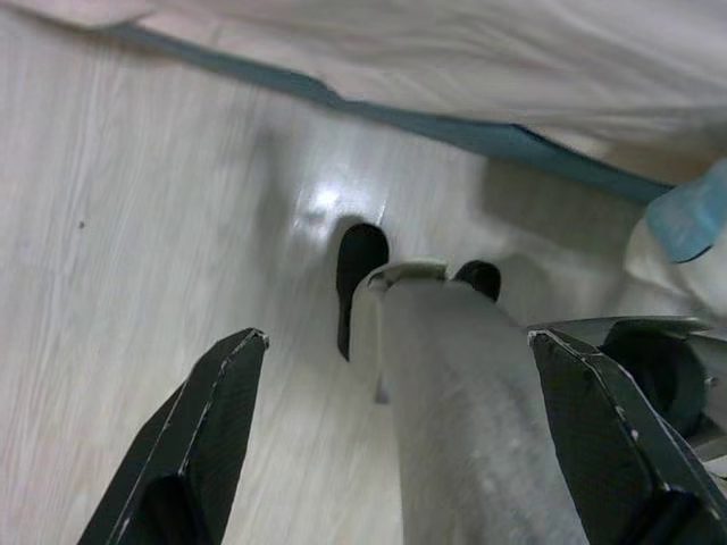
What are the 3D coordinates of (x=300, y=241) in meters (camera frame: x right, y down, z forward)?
(-0.087, -0.041, 0.623)

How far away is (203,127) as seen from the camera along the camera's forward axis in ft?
1.93

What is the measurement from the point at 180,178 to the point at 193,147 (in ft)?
0.14

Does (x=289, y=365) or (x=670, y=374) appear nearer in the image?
(x=670, y=374)

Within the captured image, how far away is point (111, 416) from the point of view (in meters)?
0.63

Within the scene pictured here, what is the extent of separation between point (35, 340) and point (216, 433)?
26.09 inches

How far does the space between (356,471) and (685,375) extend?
19.62 inches

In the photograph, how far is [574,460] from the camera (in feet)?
0.30

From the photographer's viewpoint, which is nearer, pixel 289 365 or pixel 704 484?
pixel 704 484

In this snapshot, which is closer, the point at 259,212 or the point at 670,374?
the point at 670,374

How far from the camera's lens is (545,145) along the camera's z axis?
380 mm

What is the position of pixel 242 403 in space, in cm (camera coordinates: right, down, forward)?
(-2.5, 2.7, 9.4)

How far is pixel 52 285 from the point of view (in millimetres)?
592

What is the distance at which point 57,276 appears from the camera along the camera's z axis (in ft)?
1.94

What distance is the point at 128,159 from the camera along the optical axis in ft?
1.90

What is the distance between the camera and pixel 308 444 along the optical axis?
66.1 centimetres

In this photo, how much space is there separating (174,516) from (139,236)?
0.59m
